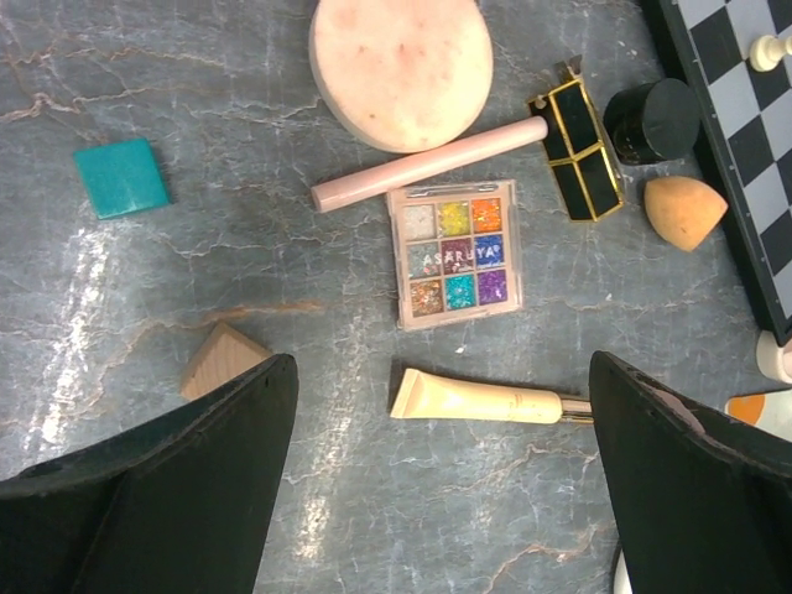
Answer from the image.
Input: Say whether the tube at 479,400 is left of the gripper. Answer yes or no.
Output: no
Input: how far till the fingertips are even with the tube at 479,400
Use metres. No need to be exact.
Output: 0.06
